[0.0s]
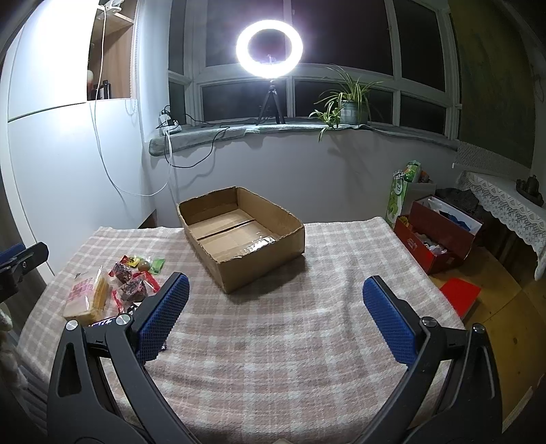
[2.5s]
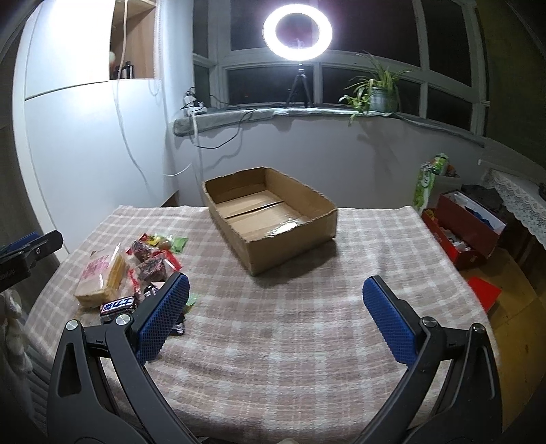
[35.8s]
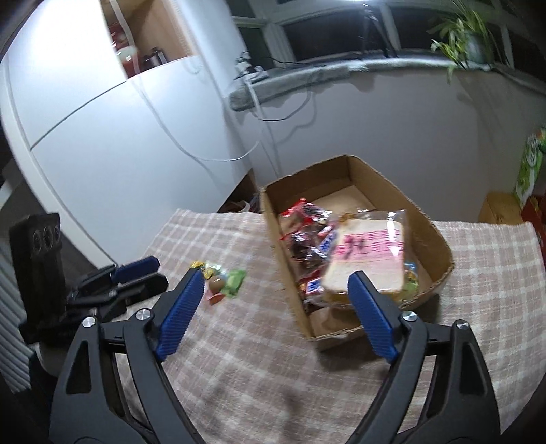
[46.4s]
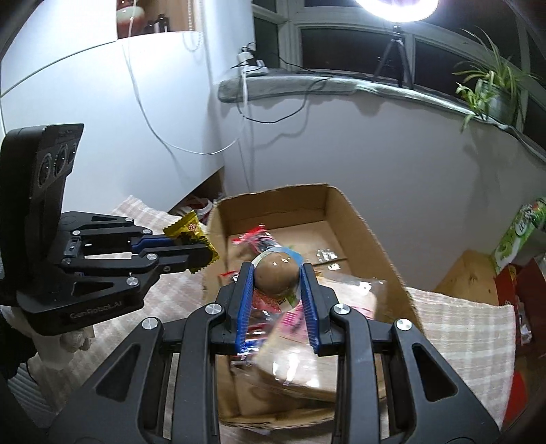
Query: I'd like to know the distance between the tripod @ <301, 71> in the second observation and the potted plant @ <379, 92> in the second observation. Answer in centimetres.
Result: It's about 31.6 cm.
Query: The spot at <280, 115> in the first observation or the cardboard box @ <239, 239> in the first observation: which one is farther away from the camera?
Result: The spot at <280, 115> in the first observation lies farther out.
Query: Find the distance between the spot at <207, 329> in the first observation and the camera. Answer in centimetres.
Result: Looks like 23.7 cm.
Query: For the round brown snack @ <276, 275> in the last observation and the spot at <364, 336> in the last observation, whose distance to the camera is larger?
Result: The round brown snack @ <276, 275> in the last observation is further away.
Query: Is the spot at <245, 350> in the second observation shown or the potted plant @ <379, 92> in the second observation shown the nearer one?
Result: The spot at <245, 350> in the second observation shown.
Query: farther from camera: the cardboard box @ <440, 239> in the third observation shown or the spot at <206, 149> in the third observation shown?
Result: Probably the spot at <206, 149> in the third observation shown.
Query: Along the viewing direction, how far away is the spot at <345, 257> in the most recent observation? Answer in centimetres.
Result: Its depth is about 25.6 cm.
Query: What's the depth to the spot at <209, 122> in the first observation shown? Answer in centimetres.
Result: Around 143.3 cm.
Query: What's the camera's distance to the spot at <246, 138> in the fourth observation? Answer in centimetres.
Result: About 66.3 cm.
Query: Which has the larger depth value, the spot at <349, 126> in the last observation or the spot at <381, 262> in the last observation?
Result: It's the spot at <349, 126> in the last observation.
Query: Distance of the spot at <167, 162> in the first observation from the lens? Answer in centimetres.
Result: The camera is 78.4 cm from the spot at <167, 162> in the first observation.
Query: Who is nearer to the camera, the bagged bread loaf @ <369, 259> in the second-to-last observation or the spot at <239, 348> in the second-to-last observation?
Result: The bagged bread loaf @ <369, 259> in the second-to-last observation is closest.
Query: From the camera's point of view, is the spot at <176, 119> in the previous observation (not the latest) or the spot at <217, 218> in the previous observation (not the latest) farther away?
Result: The spot at <176, 119> in the previous observation (not the latest) is farther.
